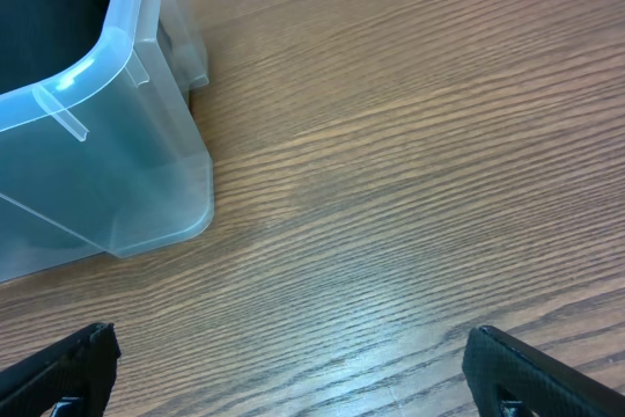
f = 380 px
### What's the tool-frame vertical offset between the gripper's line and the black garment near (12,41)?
7 cm up

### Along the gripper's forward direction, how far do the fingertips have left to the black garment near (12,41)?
18 cm

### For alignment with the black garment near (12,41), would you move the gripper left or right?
Left

